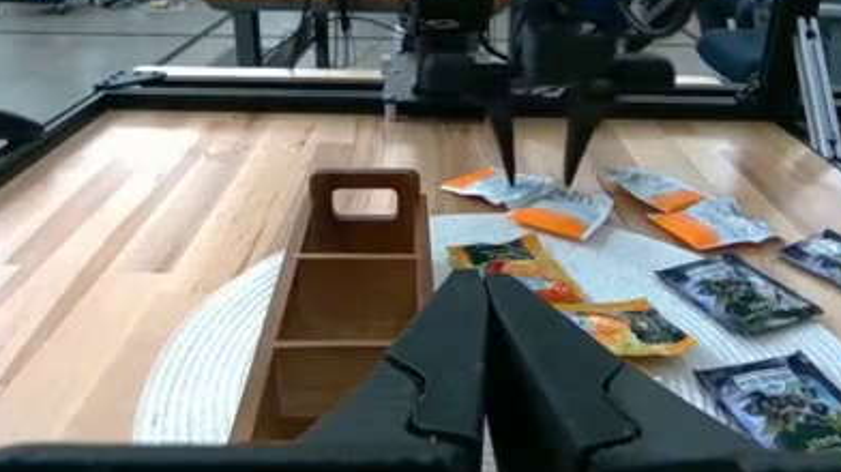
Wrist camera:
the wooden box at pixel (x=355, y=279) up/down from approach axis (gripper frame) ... Down 12.1 centimeters.
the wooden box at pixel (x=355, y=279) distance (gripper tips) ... 27.7 centimeters.
